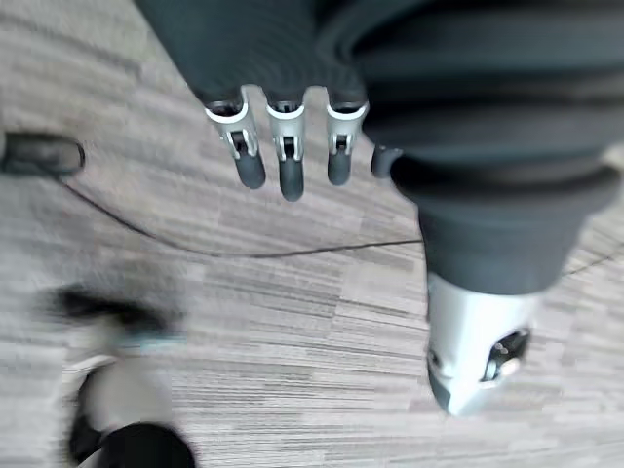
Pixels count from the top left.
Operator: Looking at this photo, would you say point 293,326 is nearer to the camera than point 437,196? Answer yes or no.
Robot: no
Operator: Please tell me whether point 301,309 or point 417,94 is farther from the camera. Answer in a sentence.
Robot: Between point 301,309 and point 417,94, the one lying at greater depth is point 301,309.
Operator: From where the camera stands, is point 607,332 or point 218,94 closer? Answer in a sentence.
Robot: Of point 607,332 and point 218,94, the lower depth value goes to point 218,94.
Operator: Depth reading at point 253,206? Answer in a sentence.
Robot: Along the camera's viewing axis, point 253,206 is 23.3 in out.
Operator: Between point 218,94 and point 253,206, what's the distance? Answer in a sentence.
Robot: As the crow flies, point 218,94 to point 253,206 is 20.8 in.
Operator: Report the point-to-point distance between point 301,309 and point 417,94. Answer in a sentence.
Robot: Between point 301,309 and point 417,94, the distance is 25.5 in.
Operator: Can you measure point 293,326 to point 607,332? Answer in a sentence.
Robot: The real-world distance between point 293,326 and point 607,332 is approximately 50.5 in.
